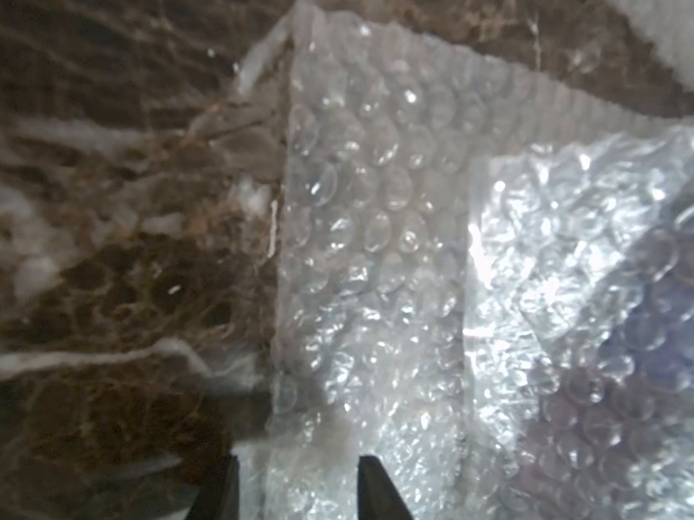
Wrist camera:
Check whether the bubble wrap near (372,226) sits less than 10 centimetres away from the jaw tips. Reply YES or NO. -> YES.
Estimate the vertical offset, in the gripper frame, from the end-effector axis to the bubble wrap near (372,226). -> Up: 5.4 centimetres.
